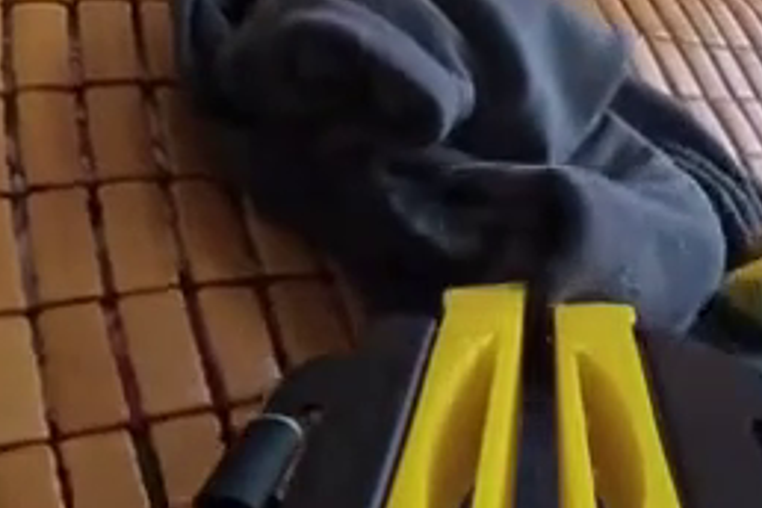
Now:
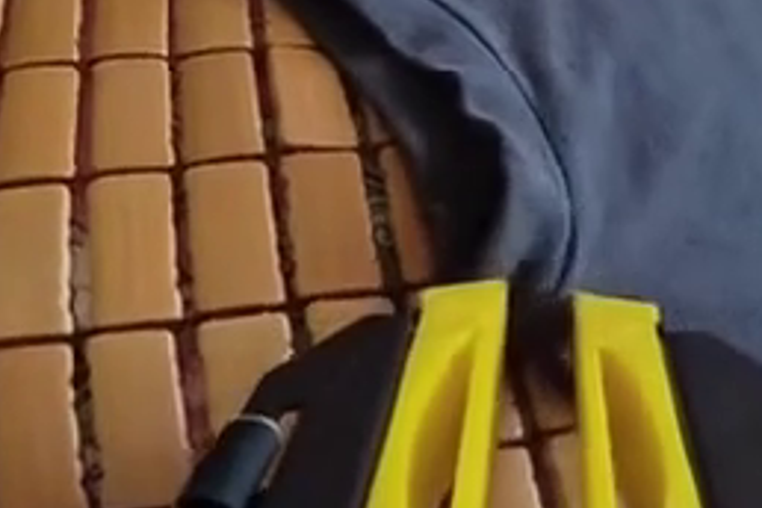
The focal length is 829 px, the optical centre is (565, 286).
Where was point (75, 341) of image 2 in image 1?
out of view
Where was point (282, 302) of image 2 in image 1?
out of view
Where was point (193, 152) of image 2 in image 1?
out of view
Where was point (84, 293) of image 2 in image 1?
out of view
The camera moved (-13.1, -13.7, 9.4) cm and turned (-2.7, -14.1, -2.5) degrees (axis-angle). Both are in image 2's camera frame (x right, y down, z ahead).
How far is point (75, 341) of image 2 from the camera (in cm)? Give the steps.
Match in image 1: out of view, so can't triangulate
Depth by eye ≈ 19.1 cm
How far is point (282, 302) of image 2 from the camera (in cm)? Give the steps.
Match in image 1: out of view, so can't triangulate
Depth by eye ≈ 21.2 cm
